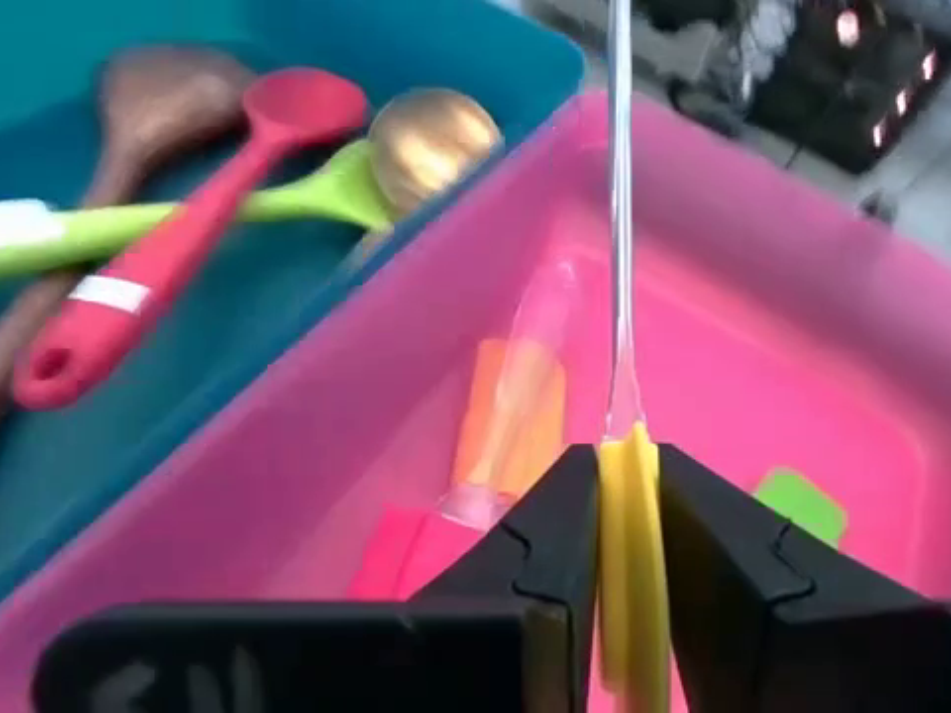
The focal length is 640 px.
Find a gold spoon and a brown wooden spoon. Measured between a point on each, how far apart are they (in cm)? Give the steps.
Gold spoon: pixel (430, 135), depth ≈ 24.6 cm
Brown wooden spoon: pixel (143, 115), depth ≈ 23.2 cm
Offset across the image ≈ 10.3 cm
Depth offset = 24.6 - 23.2 = 1.4 cm
Straight-line distance = √(offset across the image² + depth offset²) = √(10.3² + 1.4²) = 10.4 cm
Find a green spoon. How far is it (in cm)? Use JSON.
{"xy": [94, 234], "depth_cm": 19.1}
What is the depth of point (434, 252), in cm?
16.8
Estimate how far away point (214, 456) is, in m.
0.121
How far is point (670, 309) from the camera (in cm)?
26.5
